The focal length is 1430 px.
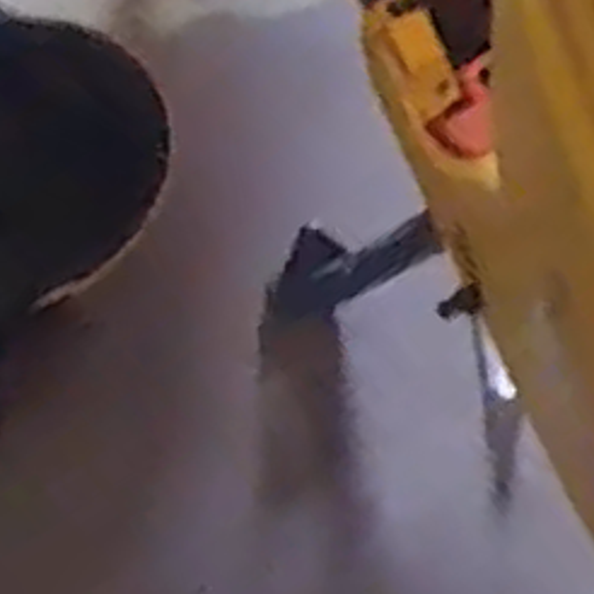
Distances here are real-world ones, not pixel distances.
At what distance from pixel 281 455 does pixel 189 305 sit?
112mm

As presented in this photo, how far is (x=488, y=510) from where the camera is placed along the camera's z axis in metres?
0.894

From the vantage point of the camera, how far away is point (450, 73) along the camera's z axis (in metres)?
0.687

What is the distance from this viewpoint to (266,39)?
96.5 centimetres

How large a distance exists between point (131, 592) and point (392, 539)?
0.542ft

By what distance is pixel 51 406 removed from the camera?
3.004ft

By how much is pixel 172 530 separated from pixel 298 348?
0.137 metres

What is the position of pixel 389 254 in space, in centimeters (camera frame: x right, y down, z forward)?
(5.7, -2.6, 87.4)

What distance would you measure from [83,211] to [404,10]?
313 millimetres

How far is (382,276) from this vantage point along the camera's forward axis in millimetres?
879

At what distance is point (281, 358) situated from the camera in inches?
35.22

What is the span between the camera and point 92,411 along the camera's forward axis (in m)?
0.913

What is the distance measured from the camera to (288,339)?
2.929 feet

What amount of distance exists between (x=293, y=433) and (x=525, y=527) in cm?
15.5

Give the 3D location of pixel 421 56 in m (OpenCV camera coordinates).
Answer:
(0.060, -0.116, 0.690)

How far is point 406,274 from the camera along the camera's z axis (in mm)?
876

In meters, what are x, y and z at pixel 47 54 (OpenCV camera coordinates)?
(-0.157, -0.153, 0.899)

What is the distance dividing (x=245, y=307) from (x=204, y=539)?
145mm
